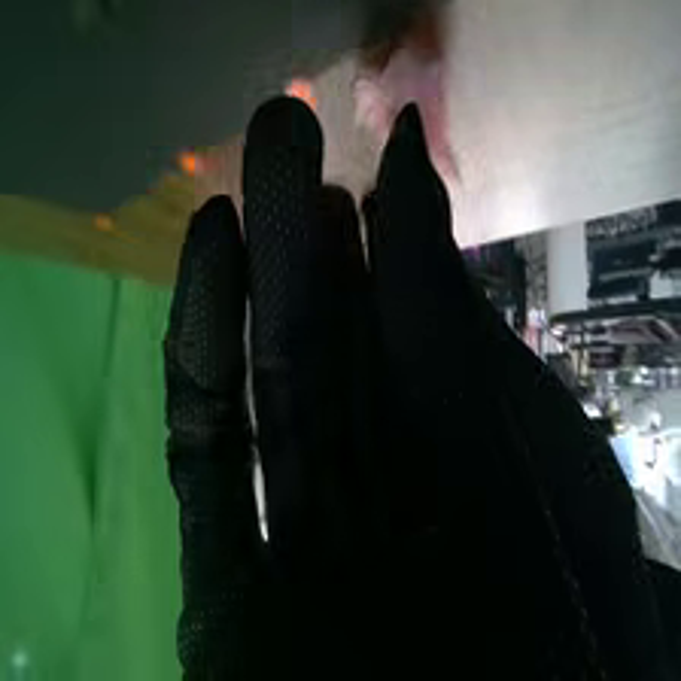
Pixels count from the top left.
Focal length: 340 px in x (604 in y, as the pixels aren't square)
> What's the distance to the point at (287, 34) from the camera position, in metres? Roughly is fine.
0.14 metres
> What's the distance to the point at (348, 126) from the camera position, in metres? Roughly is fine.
0.18 metres
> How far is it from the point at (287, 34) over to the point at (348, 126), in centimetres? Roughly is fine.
5 centimetres
